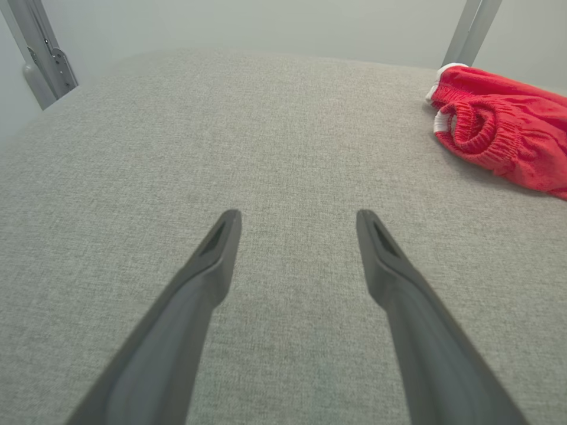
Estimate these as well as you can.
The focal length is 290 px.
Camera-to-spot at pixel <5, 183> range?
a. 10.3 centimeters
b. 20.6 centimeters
b
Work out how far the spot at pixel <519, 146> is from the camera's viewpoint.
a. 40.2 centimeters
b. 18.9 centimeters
b
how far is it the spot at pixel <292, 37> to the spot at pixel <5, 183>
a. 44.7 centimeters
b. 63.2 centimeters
b
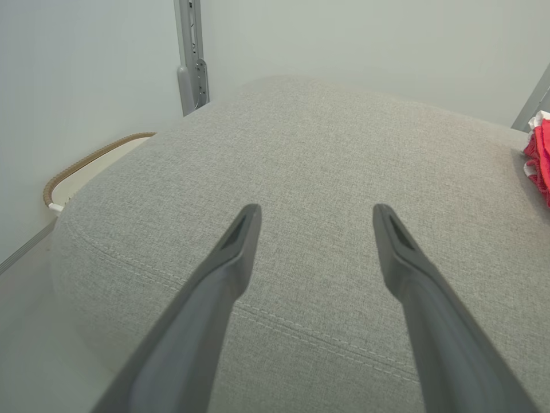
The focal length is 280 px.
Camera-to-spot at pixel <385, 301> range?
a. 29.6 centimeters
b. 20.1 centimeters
b
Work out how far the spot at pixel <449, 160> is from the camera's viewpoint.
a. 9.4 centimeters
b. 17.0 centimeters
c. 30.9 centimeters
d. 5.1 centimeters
c
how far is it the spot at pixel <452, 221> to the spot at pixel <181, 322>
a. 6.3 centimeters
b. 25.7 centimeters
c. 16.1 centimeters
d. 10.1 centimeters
b
